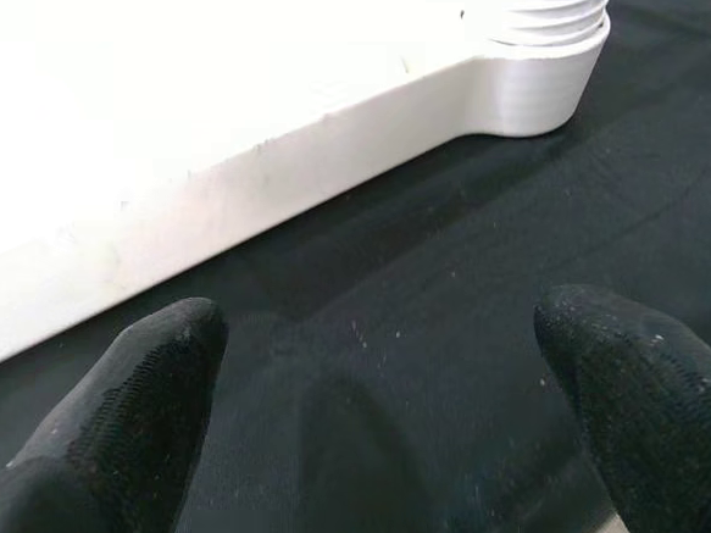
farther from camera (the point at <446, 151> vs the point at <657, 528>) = point at <446, 151>
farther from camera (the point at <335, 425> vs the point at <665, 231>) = point at <665, 231>
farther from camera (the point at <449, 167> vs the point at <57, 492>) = point at <449, 167>
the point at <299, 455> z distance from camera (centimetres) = 13
